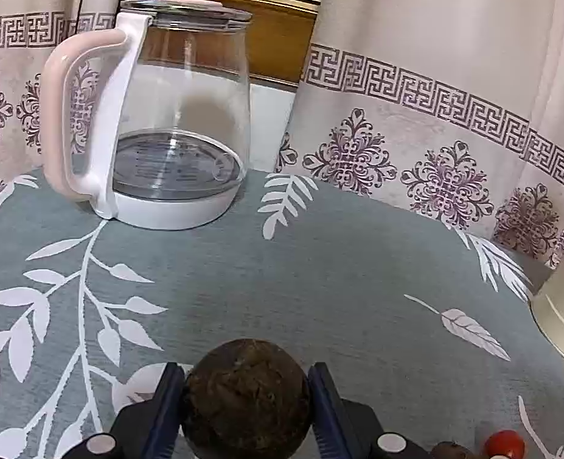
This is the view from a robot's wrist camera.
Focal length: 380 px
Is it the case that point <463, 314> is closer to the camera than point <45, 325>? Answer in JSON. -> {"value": false}
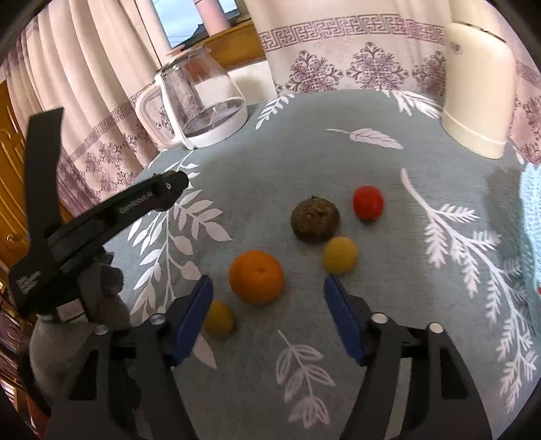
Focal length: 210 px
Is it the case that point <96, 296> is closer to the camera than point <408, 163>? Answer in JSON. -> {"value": true}
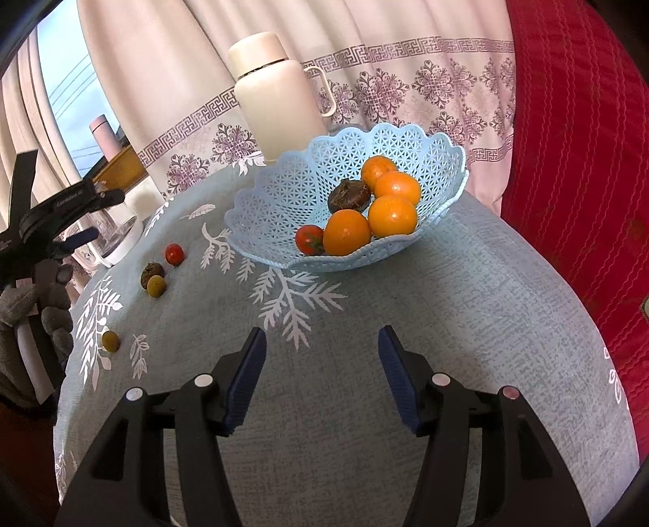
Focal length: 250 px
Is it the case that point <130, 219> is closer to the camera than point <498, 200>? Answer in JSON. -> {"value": true}
